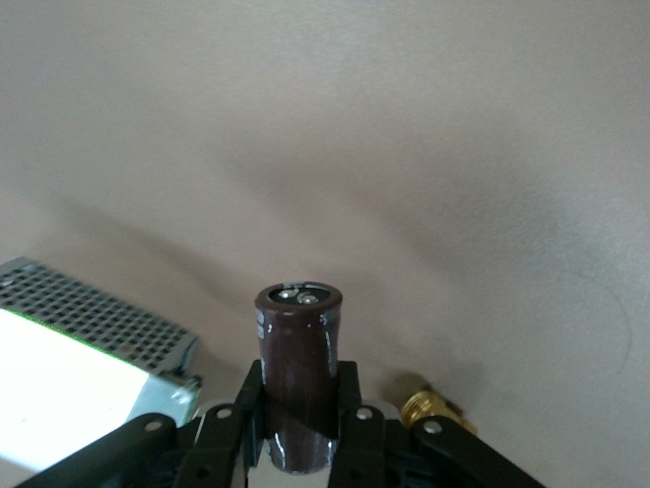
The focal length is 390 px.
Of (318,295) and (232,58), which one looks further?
(232,58)

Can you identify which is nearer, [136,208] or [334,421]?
[334,421]

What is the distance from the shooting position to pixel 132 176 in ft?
0.626

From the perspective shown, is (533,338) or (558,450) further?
(558,450)

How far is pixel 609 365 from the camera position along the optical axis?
0.196 metres

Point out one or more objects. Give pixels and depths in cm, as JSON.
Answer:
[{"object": "dark brown cylindrical capacitor", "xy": [299, 371], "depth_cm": 12.9}]

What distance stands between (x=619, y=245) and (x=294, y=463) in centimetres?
16.6

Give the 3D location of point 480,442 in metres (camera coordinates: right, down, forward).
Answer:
(0.041, 0.052, 0.104)

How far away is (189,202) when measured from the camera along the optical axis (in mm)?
192

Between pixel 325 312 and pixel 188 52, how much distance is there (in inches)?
5.02

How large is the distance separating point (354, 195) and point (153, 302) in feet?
0.410

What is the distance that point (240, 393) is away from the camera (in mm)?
133

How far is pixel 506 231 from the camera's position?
0.587 ft

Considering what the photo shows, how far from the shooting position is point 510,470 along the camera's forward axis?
3.64 inches

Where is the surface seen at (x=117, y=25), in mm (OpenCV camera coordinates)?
(-91, -96, 168)

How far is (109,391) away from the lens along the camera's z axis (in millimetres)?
189

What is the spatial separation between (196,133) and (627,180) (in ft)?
0.622

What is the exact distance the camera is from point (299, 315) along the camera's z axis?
0.126m
